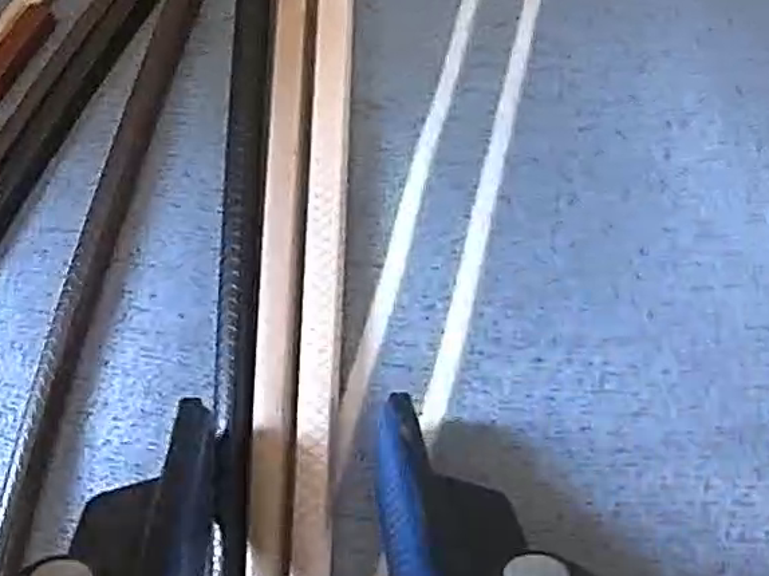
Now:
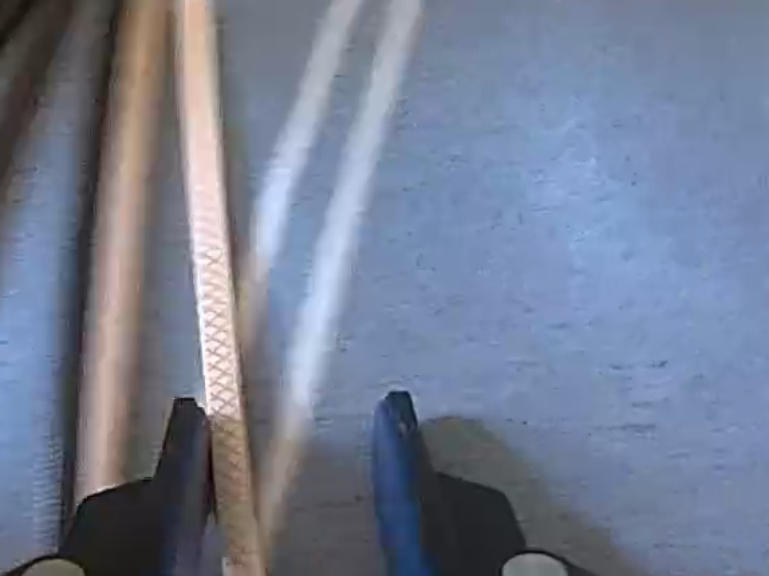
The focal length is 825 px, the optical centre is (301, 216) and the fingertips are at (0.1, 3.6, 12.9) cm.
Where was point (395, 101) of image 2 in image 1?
[524, 73]
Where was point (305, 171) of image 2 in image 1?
[443, 143]
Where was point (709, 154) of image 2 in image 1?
out of view
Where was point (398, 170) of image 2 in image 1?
[528, 143]
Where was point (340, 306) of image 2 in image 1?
[476, 278]
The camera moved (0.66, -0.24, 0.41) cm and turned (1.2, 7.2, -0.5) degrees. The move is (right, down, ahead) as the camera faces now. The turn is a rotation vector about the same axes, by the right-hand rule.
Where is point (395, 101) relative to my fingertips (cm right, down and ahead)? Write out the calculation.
Same point in image 1: (524, 73)
Lens distortion: too large to triangulate
Estimated depth: about 16.5 cm
Right of the camera = (x - centre x) * depth / focal length = (395 - 301) * 16.5 / 825 = 1.9 cm
Down from the camera = (y - centre y) * depth / focal length = (101 - 216) * 16.5 / 825 = -2.3 cm
From the fingertips = (right, down, depth) - fingertips = (1.9, -2.3, 16.5) - (0.1, 3.6, 12.9) = (1.8, -5.9, 3.6) cm
Is that point where the fingertips would close? no
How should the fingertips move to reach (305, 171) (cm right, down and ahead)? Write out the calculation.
Same point in image 1: (443, 143)
Lens distortion: too large to triangulate
Estimated depth: about 15.8 cm
Right of the camera = (x - centre x) * depth / focal length = (305 - 301) * 15.8 / 825 = 0.1 cm
Down from the camera = (y - centre y) * depth / focal length = (171 - 216) * 15.8 / 825 = -0.9 cm
From the fingertips = (right, down, depth) - fingertips = (0.1, -0.9, 15.8) - (0.1, 3.6, 12.9) = (0.0, -4.5, 2.9) cm
Is that point where the fingertips would close? no
